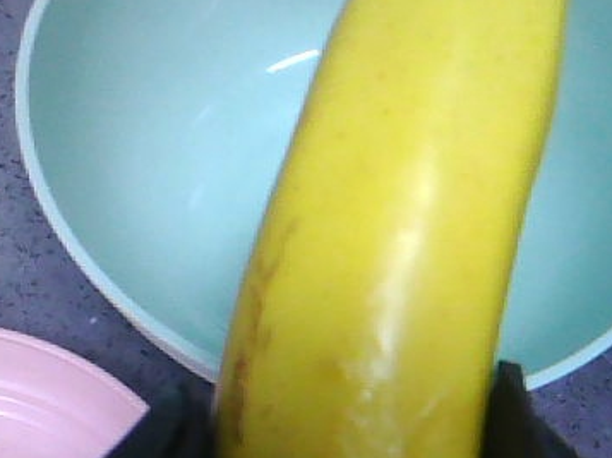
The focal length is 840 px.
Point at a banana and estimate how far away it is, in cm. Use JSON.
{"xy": [357, 371], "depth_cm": 10.5}
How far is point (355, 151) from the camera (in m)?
0.113
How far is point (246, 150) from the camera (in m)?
0.318
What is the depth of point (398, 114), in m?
0.113
